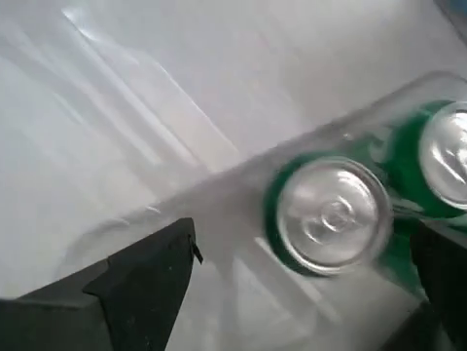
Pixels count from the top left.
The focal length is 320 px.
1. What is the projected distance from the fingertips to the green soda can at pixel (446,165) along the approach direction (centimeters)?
5.7 cm from the fingertips.
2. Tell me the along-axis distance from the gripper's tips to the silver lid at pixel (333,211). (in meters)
0.039 m forward.
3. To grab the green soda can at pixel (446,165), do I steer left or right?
Easy: right.
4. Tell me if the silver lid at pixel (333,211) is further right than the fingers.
yes
